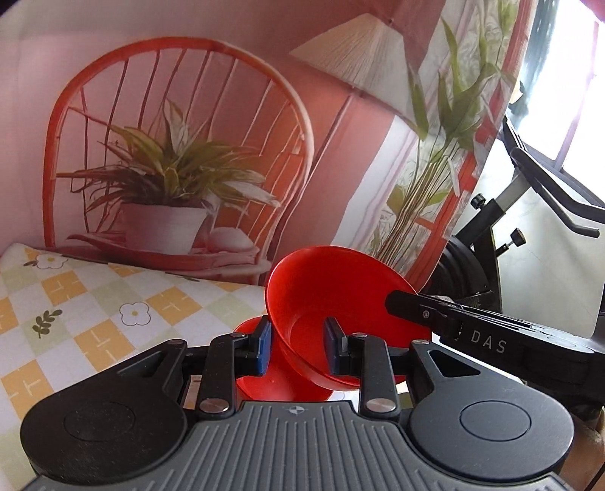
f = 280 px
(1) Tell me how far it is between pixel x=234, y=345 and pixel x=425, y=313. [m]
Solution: That's roughly 0.128 m.
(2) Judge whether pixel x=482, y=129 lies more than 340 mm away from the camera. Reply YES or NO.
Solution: YES
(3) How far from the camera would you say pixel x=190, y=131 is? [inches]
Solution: It's roughly 13.1 in from the lens.
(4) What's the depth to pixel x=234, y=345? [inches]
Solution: Maybe 3.9 in.
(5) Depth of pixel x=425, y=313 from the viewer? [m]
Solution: Approximately 0.169 m.
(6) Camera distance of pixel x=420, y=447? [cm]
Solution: The camera is 4.4 cm from pixel x=420, y=447.
